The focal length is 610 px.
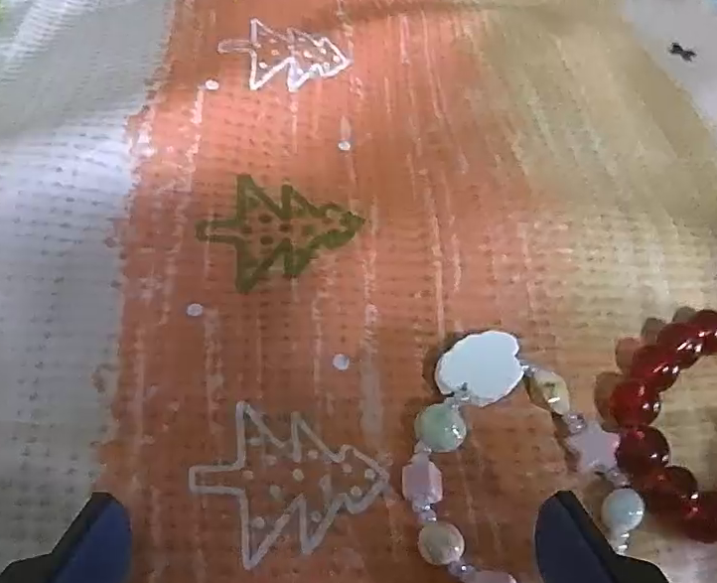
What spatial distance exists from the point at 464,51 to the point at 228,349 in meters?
0.146

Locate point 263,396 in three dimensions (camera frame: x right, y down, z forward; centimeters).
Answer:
(-2.1, 2.3, 13.4)

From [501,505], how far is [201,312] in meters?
0.083

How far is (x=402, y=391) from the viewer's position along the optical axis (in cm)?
14.0

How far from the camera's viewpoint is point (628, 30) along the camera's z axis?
9.94 inches

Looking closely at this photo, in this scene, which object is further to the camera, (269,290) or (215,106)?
(215,106)

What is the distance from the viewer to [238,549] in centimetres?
11.4

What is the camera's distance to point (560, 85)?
0.701ft

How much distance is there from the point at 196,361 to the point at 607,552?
0.095 meters

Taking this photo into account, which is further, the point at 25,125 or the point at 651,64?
the point at 651,64

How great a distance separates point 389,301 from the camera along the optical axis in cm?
15.1

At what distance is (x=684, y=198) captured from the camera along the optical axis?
0.191 metres

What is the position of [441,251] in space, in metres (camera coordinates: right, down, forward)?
(0.022, -0.011, 0.161)

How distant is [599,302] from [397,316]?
0.192ft

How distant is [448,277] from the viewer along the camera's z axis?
158 mm

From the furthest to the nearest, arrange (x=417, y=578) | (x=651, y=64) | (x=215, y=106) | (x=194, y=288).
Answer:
(x=651, y=64)
(x=215, y=106)
(x=194, y=288)
(x=417, y=578)

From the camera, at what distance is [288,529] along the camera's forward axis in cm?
11.9
